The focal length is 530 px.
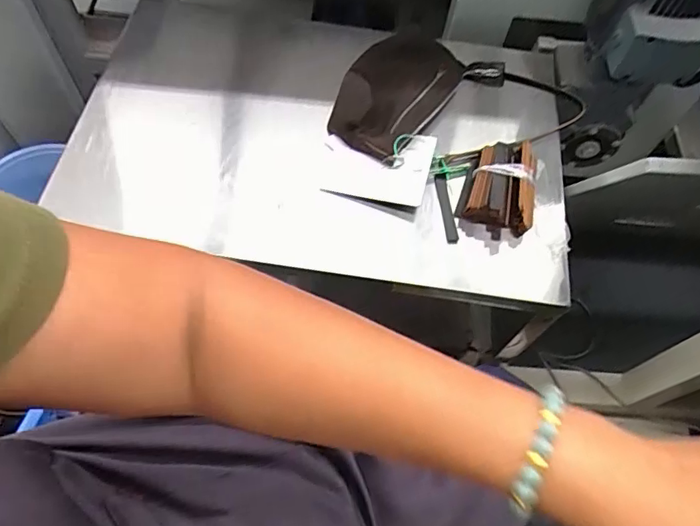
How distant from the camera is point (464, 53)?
91.1 cm

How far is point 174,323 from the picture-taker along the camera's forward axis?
0.799ft

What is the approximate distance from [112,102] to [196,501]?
1.952ft

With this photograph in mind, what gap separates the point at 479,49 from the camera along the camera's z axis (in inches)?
36.07

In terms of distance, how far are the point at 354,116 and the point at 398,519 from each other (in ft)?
1.71

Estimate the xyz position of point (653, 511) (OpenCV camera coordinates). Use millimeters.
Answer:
(115, 94, 201)

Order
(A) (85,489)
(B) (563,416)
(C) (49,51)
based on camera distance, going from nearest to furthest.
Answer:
(B) (563,416), (A) (85,489), (C) (49,51)

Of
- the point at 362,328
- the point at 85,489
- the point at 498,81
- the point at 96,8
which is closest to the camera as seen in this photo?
the point at 362,328

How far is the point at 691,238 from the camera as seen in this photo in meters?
1.30

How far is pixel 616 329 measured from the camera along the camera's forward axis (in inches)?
46.41

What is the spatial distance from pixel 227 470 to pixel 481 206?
46.1 cm

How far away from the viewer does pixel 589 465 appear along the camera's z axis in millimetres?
215

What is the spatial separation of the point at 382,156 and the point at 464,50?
0.32 metres

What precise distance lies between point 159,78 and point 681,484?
0.90 metres

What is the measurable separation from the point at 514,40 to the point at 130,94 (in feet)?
2.18

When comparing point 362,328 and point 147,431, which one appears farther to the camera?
point 147,431

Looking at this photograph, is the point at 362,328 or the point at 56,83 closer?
the point at 362,328

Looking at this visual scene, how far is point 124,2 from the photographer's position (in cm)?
119.0

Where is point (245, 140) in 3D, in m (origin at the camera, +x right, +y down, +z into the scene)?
(-0.154, -0.181, 0.788)

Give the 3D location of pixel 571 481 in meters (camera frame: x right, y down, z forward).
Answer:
(0.088, 0.087, 0.212)

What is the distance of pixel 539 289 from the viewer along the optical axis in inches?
29.13

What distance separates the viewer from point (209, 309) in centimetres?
25.5

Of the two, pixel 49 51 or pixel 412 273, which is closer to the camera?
pixel 412 273
